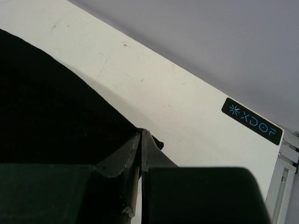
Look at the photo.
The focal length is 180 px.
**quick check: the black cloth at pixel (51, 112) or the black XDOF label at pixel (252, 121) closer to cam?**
The black cloth

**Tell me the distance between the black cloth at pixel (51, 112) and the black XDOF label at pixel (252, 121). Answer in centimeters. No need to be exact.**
32 cm

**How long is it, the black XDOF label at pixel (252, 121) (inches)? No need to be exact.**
4 in

